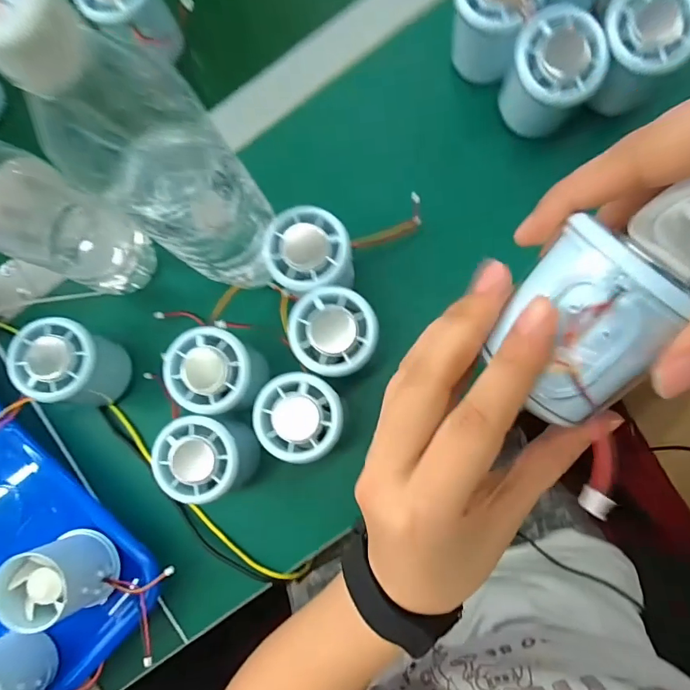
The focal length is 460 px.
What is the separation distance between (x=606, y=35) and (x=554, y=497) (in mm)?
420

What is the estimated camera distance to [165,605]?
34.1cm

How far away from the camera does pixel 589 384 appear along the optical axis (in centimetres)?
14.6

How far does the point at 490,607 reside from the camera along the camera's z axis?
365 mm

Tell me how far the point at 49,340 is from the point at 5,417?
81mm

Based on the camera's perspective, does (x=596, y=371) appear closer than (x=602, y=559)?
Yes

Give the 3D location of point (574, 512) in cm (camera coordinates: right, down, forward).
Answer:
(26.0, 19.2, 48.1)

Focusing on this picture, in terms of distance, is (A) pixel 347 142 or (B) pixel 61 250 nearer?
(B) pixel 61 250

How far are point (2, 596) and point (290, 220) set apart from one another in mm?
315

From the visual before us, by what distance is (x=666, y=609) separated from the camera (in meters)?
0.488

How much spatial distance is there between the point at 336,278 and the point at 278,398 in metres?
0.088

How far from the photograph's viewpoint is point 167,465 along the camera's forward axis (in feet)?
0.987

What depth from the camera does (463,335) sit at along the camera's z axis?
0.162 meters

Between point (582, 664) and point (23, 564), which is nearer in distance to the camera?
point (582, 664)

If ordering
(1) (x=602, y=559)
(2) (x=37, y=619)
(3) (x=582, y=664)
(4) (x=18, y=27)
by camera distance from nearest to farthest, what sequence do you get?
(4) (x=18, y=27) → (3) (x=582, y=664) → (2) (x=37, y=619) → (1) (x=602, y=559)

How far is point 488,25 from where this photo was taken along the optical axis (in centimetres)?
32.1

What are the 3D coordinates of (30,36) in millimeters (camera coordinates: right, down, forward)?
(-96, -93, 160)

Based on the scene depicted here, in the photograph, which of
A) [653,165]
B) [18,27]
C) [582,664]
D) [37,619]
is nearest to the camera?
[653,165]

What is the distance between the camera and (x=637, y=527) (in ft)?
1.724

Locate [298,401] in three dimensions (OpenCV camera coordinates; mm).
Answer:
(-29, 39, 298)

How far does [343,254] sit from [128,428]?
218 mm

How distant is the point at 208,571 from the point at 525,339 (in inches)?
12.15

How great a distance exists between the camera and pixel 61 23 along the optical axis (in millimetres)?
166
